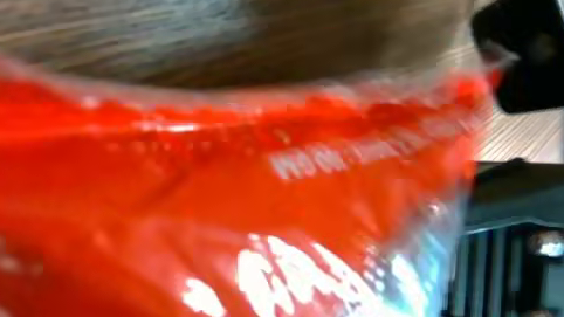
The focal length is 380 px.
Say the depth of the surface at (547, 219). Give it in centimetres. It's 9.8 centimetres away.
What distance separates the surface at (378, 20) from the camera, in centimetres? About 12.0 centimetres.
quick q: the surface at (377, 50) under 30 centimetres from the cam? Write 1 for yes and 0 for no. 1
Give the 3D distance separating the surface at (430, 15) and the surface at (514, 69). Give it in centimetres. They're about 3.5 centimetres apart.
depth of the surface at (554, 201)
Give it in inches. Roughly 3.9 inches from the viewpoint.
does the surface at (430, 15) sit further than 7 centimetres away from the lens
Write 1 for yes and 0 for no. 1
